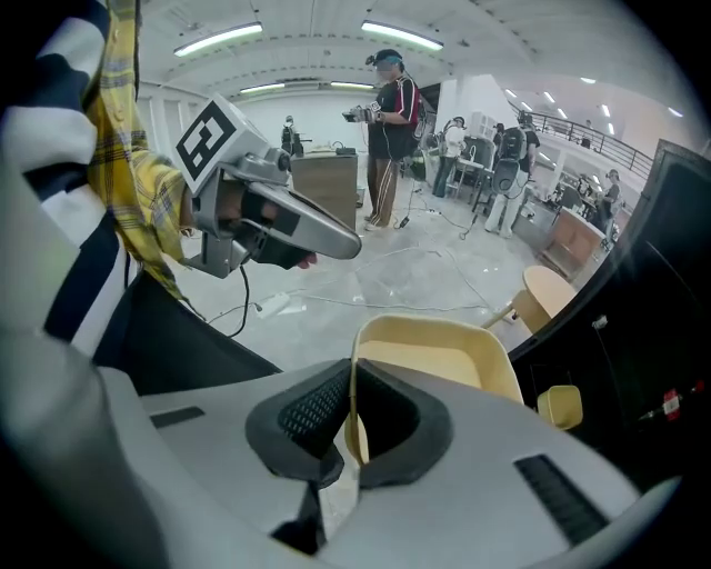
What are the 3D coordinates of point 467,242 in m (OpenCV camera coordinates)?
(1.285, -0.451, 1.707)

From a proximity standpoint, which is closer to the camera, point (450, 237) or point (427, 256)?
point (427, 256)

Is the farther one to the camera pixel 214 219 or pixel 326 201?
pixel 326 201

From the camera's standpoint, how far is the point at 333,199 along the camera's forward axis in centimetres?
121.1

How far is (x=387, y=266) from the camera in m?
1.344

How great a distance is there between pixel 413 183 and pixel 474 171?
4.318 feet

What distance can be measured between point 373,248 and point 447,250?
753 millimetres

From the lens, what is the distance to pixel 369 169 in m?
1.460

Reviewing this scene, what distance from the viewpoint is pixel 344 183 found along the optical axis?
3.752ft

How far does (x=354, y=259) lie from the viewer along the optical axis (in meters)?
1.391

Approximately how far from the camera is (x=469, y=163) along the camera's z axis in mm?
2362

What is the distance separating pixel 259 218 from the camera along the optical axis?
0.418 feet

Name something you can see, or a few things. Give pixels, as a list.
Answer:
- tub (439, 357)

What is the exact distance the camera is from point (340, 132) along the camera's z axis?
3327 mm

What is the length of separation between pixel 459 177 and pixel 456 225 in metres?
1.828

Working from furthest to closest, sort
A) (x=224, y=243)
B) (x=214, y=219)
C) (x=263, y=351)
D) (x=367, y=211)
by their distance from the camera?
(x=367, y=211), (x=263, y=351), (x=224, y=243), (x=214, y=219)

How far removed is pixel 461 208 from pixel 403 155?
6.684 feet

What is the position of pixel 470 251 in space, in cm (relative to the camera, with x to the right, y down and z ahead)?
(122.4, -32.2, 157.6)
